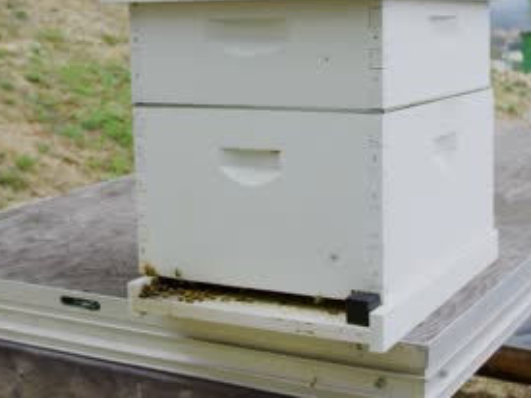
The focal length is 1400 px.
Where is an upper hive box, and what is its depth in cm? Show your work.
Position in the image: (306, 26)
Edge pixels: (132, 29), (487, 26)
Size in pixels = √((487 - 132)² + (29 - 26)²) = 355 px
Real size ≈ 53.0 cm
Distance = focal length · real size / size in pixels = 1400 · 53.0 / 355 = 209.0 cm
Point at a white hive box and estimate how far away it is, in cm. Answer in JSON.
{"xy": [313, 130], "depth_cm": 204.7}
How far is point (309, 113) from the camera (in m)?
2.049
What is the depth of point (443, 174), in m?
2.209
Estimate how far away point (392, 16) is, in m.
2.006
